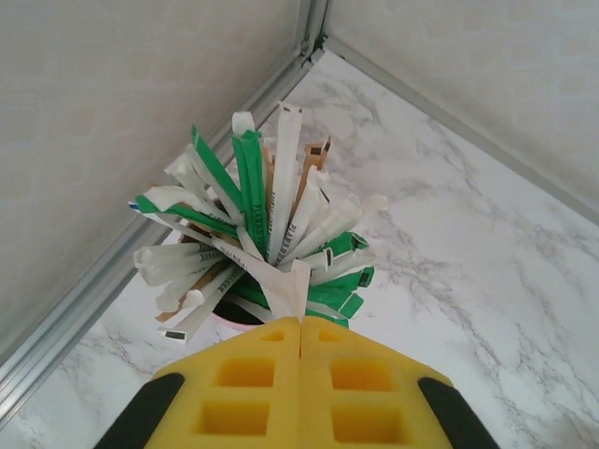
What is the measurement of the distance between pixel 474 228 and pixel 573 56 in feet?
0.683

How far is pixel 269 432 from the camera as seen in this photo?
0.051 meters

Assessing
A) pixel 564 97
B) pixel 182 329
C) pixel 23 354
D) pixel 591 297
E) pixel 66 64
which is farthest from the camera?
pixel 591 297

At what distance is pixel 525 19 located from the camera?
1.214ft

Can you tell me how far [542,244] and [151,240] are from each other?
1.596 feet

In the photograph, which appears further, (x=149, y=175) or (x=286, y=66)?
(x=286, y=66)

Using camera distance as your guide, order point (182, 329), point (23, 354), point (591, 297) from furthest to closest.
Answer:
point (591, 297)
point (23, 354)
point (182, 329)

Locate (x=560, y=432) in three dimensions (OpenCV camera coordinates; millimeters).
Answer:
(291, 233, 405)

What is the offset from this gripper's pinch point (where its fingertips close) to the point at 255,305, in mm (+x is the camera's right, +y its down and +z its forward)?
(-31, 28, 162)

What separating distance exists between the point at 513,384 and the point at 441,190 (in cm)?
24.3

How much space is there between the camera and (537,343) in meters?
0.431

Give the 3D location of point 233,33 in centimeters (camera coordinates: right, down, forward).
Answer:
(-6.9, -20.1, 38.6)

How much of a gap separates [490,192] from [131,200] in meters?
0.452

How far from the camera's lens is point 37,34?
0.683ft

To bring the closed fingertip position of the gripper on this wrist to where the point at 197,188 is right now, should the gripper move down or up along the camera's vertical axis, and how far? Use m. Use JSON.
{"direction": "up", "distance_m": 0.050}

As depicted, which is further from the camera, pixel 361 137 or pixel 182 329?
pixel 361 137

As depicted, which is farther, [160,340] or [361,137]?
[361,137]

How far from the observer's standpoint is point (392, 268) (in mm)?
437

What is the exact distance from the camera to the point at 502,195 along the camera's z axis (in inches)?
19.03

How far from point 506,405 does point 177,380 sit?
0.463m

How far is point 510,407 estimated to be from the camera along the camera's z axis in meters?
0.406

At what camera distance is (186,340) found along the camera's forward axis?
0.193m

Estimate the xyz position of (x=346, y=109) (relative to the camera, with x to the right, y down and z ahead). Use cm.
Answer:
(6.5, -15.3, 49.4)

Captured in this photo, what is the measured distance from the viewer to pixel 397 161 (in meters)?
0.480

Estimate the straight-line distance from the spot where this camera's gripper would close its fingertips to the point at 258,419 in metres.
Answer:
0.038

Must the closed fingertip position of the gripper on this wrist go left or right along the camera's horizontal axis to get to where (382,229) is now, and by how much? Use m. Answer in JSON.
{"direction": "right", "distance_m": 0.102}

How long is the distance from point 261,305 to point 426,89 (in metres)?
0.410
